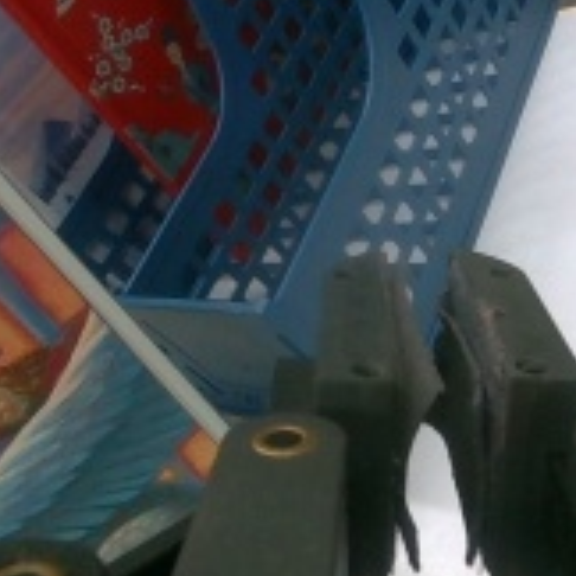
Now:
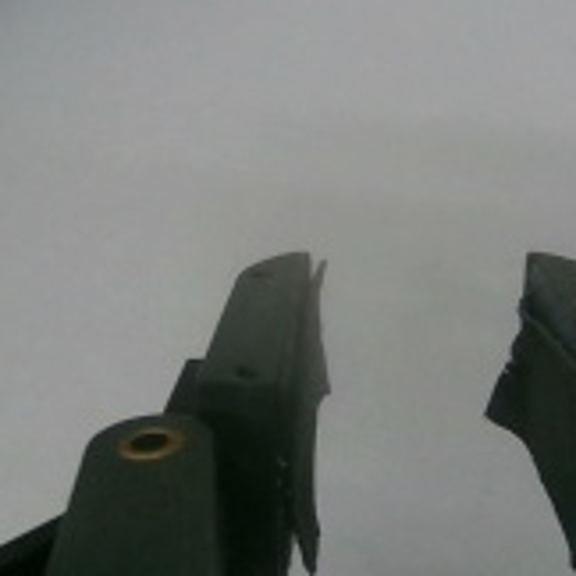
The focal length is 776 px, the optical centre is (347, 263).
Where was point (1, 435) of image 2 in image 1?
out of view
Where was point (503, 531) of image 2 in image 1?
out of view
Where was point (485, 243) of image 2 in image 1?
out of view
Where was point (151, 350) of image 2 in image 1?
out of view
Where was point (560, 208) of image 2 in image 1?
out of view
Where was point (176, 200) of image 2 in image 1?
out of view
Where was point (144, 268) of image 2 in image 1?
out of view
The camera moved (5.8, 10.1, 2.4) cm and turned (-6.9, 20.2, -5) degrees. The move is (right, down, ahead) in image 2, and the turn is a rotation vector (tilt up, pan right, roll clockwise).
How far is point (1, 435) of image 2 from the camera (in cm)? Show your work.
Match in image 1: out of view, so can't triangulate
Estimated depth ≈ 18.8 cm
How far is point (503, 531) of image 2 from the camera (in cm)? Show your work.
Match in image 1: out of view, so can't triangulate
Estimated depth ≈ 15.3 cm
